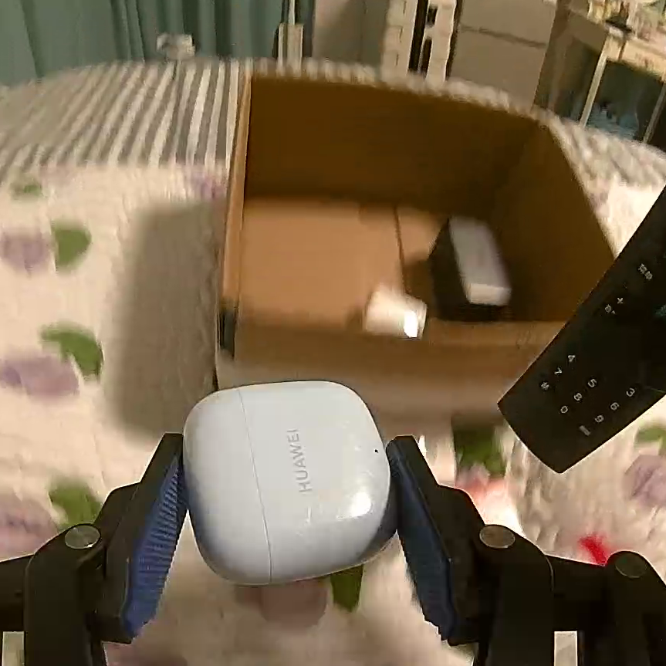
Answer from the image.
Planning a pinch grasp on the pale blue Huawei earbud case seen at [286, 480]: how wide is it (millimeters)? 46 mm.
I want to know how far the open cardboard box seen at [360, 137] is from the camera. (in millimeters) 312 mm.
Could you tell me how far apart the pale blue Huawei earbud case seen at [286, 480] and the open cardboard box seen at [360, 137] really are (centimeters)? 27.6 cm.
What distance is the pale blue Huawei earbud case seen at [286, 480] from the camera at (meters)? 0.097 m.
